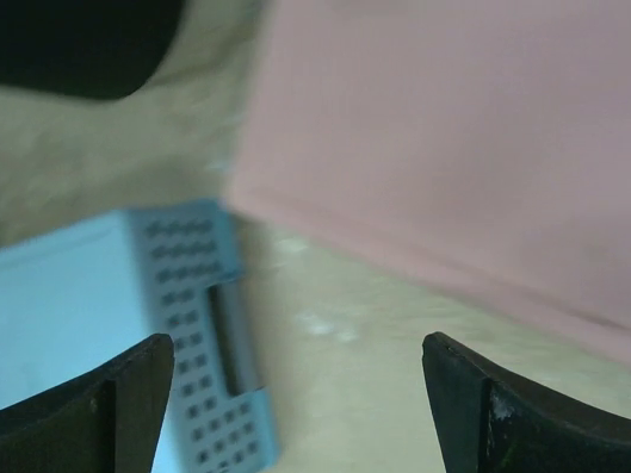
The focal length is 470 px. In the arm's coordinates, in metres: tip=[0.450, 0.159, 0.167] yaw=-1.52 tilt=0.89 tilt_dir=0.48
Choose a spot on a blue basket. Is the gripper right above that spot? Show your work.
Blue basket: at (22, 318)
Going straight down, the gripper lands at: (416, 293)
Error right in the image: about -0.258 m
Error up in the image: about -0.022 m
Image right, in the arm's axes = (cos(yaw), sin(yaw)) = (cos(-1.52), sin(-1.52)) = (0.051, -0.999)
Image up, in the arm's axes = (-sin(yaw), cos(yaw)) = (0.999, 0.051)
Move = error right * image right + error up * image up = -0.258 * (0.051, -0.999) + (-0.022) * (0.999, 0.051) = (-0.035, 0.257) m
Target = tip + move = (0.450, 0.159) + (-0.035, 0.257) = (0.415, 0.416) m
Distance to move = sqrt((-0.035)^2 + 0.257^2) = 0.259 m
Lined up (within 0.02 m)? 0.259 >= 0.02, so no
